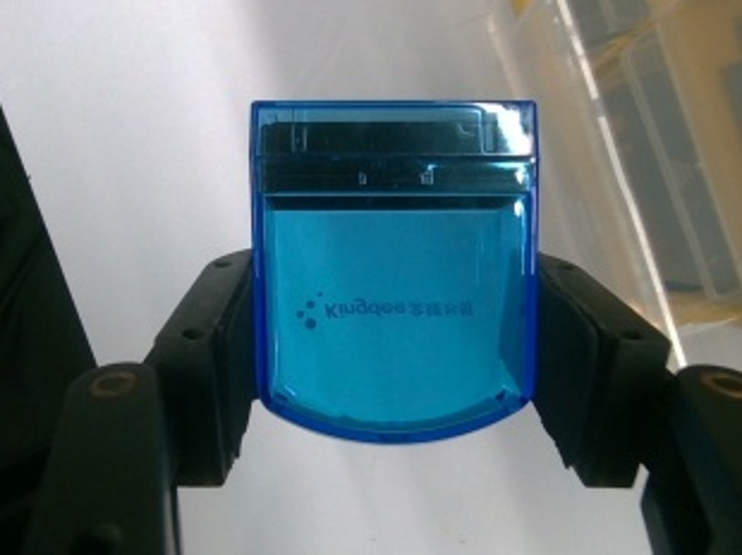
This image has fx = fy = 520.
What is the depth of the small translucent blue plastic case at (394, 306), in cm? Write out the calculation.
Real size ~ 5.7 cm
Edges: (394, 104), (394, 441)
Size in pixels = 441 - 104 = 337 px
Distance from the camera = focal length * real size / size in pixels = 520 * 5.7 / 337 = 8.8 cm
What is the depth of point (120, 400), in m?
0.066
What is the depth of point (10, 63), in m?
0.309
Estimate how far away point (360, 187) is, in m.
0.088
